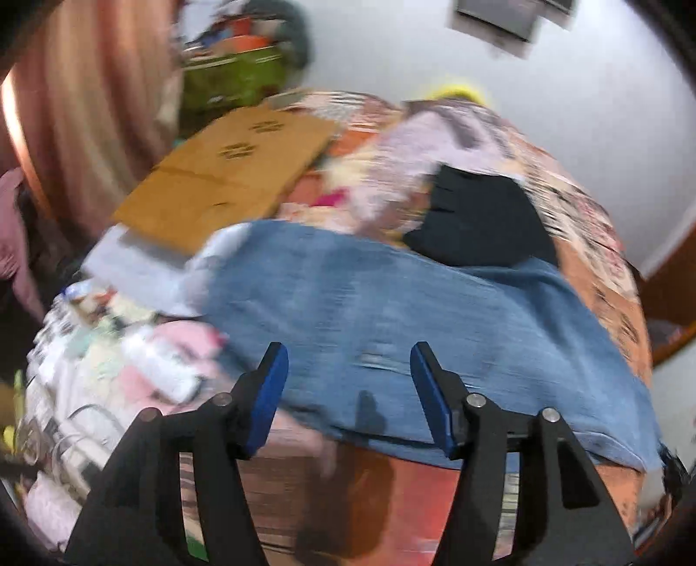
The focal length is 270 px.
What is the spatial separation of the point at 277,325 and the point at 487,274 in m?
0.22

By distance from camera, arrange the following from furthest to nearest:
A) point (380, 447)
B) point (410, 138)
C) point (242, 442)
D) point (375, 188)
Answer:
point (410, 138)
point (375, 188)
point (380, 447)
point (242, 442)

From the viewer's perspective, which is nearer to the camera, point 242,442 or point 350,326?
point 242,442

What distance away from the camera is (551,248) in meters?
0.32

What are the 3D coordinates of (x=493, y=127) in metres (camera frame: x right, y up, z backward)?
(0.378, 0.405, -0.543)

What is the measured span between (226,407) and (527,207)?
0.50 m

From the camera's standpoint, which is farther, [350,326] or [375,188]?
[375,188]

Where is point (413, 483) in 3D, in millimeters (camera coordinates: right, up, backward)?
(47, -150, -153)

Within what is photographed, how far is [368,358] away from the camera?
0.657 ft

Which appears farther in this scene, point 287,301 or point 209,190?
point 209,190

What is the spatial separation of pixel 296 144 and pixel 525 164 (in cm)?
56.5

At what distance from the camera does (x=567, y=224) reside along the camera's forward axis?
16.03 inches

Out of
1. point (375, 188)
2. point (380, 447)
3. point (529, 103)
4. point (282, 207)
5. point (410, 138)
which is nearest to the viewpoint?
point (380, 447)

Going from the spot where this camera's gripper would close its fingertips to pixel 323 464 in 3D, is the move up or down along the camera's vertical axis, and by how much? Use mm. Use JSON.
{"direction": "down", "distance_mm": 105}

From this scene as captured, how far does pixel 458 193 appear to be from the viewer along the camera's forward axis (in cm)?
41.8

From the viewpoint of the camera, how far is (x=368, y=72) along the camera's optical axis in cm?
114.9

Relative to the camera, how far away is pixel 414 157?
0.50 m

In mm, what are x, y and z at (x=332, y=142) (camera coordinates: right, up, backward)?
(-51, 404, -703)

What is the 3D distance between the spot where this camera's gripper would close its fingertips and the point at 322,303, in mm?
91

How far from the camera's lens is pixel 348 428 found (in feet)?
0.57

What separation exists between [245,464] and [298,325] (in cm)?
12.3

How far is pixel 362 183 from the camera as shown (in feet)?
1.30

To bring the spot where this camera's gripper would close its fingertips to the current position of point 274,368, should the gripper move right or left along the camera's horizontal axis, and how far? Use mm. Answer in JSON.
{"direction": "left", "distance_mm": 28}

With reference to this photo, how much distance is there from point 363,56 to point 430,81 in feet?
1.27

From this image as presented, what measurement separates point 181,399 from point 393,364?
11.63 inches

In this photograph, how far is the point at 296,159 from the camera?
1.673 feet

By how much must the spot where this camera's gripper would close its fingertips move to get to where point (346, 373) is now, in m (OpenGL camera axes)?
(-0.002, -0.034, -0.061)
